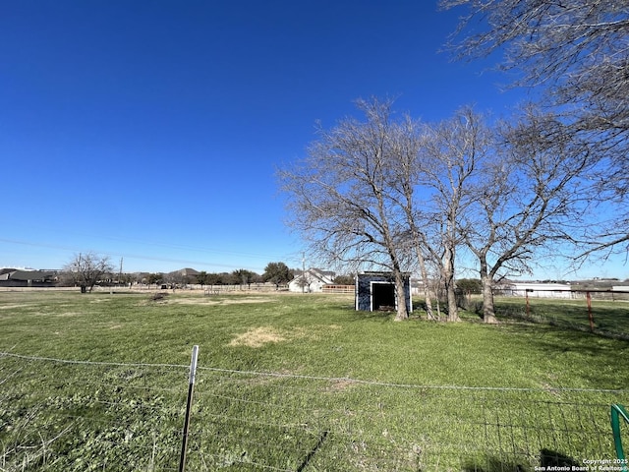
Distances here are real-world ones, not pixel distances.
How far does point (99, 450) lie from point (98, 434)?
1.35 feet

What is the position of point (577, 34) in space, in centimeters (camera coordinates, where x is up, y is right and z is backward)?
(223, 292, -331)

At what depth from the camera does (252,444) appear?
3242 millimetres

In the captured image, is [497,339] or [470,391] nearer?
[470,391]

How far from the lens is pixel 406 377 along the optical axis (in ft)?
18.2

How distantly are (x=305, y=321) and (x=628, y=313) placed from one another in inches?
747

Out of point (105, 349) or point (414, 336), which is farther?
point (414, 336)

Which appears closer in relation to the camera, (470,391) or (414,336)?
(470,391)

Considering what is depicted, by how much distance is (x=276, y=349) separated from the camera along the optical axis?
811 cm

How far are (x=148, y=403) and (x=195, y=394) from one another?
0.64 metres

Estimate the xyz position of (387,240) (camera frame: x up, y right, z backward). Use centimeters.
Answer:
(-21, 352, -1430)

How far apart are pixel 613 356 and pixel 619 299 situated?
3596 cm

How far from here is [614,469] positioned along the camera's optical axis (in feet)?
8.74

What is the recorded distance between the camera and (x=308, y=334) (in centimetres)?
1034

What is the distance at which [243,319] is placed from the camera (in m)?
14.8

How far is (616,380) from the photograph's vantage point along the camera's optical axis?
539 centimetres

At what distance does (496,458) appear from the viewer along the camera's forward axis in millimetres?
2908

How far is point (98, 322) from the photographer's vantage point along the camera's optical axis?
13.7 meters

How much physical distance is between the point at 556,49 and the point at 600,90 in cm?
70

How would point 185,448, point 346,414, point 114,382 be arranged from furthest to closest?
point 114,382
point 346,414
point 185,448

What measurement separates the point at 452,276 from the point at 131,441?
14115 mm

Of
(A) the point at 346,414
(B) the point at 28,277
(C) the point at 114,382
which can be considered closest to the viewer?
(A) the point at 346,414

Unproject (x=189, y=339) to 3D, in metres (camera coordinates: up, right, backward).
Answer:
(-3.26, -3.94, -9.36)
